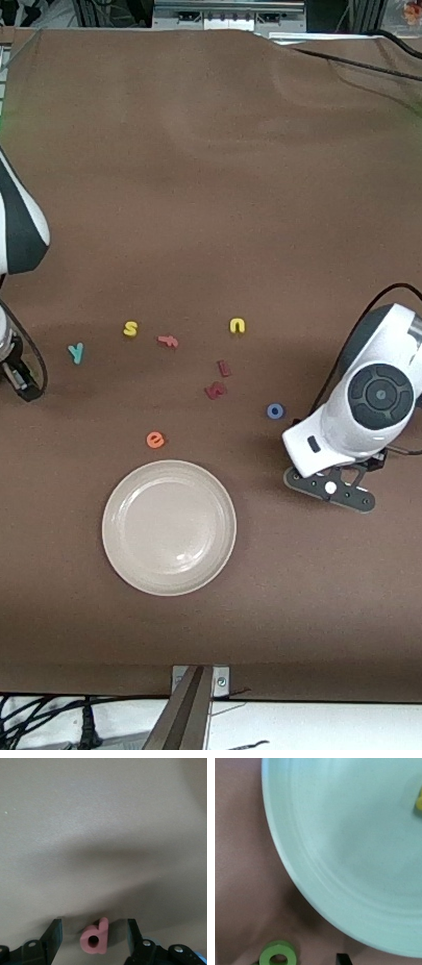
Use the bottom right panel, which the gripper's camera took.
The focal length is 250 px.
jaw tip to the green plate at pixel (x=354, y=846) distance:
9 centimeters
